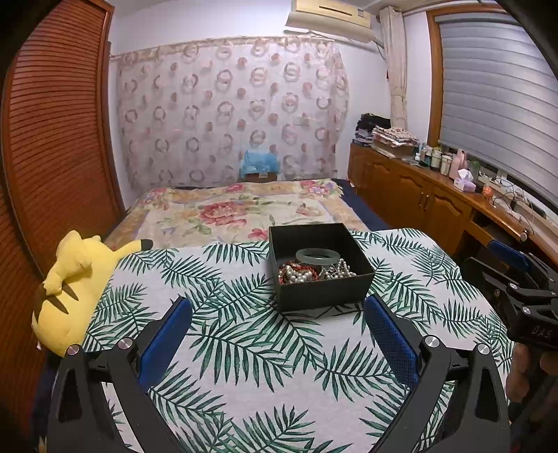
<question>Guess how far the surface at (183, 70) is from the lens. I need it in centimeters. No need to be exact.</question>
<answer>Approx. 138 cm</answer>
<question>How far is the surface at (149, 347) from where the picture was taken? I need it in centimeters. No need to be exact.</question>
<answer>Approx. 6 cm</answer>
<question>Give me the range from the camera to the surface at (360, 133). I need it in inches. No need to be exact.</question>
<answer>Approx. 77 in</answer>
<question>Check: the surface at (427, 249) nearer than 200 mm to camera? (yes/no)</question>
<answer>No</answer>
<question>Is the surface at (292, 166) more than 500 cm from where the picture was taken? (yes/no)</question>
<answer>No</answer>
